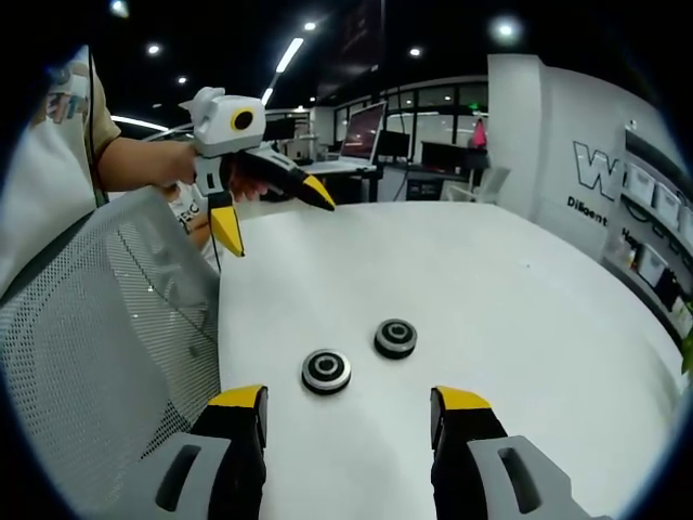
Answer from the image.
Operator: Does the surface at (x=365, y=312) lie beyond 100mm of the camera?
Robot: yes
Operator: Does the surface at (x=519, y=265) lie beyond 640mm of the camera?
Robot: no
Operator: Does the surface at (x=233, y=127) lie beyond 400mm of the camera?
Robot: no
Operator: Does the surface at (x=496, y=209) lie beyond 520mm of the camera?
Robot: yes
